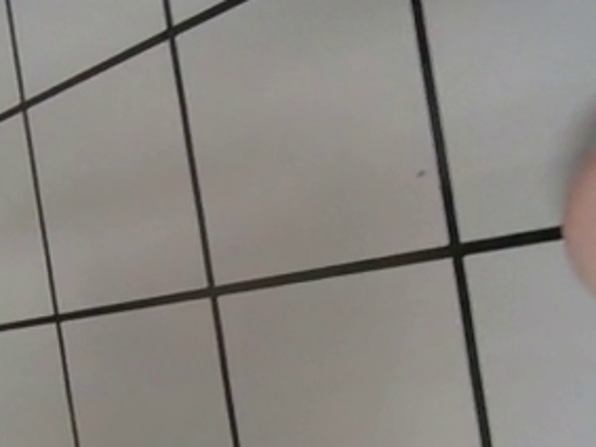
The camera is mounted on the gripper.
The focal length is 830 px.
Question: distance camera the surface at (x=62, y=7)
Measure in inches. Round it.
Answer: Around 14 inches.

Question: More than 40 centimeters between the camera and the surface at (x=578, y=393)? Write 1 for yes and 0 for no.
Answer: 0

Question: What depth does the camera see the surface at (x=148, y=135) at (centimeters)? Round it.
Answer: Estimated at 33 centimeters.

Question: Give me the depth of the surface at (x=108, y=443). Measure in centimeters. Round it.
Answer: Estimated at 36 centimeters.

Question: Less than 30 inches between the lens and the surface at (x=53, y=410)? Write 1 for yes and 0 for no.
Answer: 1

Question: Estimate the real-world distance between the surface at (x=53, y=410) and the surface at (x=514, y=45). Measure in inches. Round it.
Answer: Around 10 inches.

